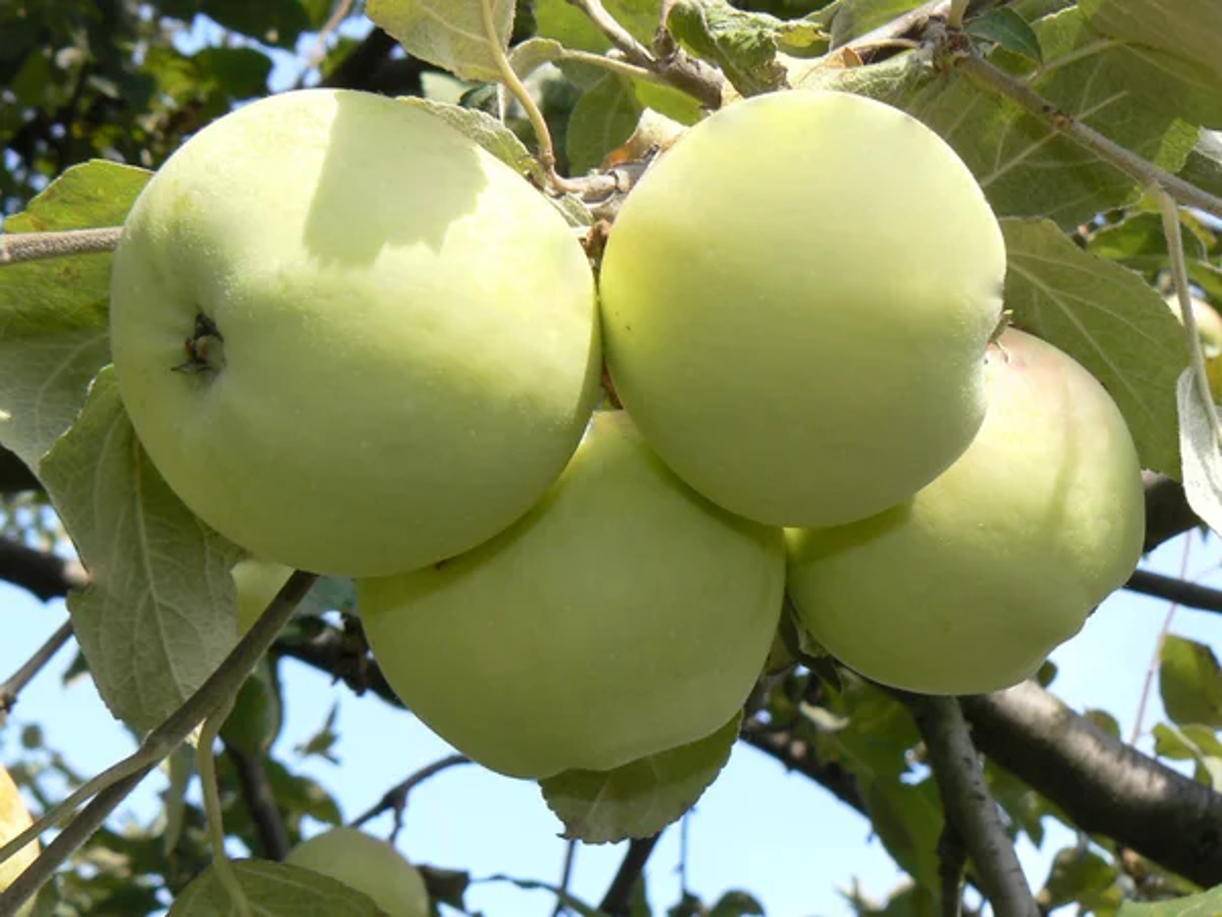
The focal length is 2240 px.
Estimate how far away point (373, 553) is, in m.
0.360
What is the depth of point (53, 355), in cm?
40.8
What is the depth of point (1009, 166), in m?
0.423
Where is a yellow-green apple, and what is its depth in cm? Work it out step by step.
Position in the image: (351, 335)
Endpoints: (151, 184), (550, 481)
Apparent size = √((550 - 151)² + (481 - 184)²) = 497 px
True size ≈ 7.8 cm
Distance from the camera = focal length · true size / apparent size = 2240 · 7.8 / 497 = 35.2 cm
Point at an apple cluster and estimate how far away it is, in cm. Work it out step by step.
Position in the image: (650, 514)
Endpoints: (113, 327), (1139, 506)
Apparent size = √((1139 - 113)² + (506 - 327)²) = 1041 px
True size ≈ 16.7 cm
Distance from the camera = focal length · true size / apparent size = 2240 · 16.7 / 1041 = 35.9 cm
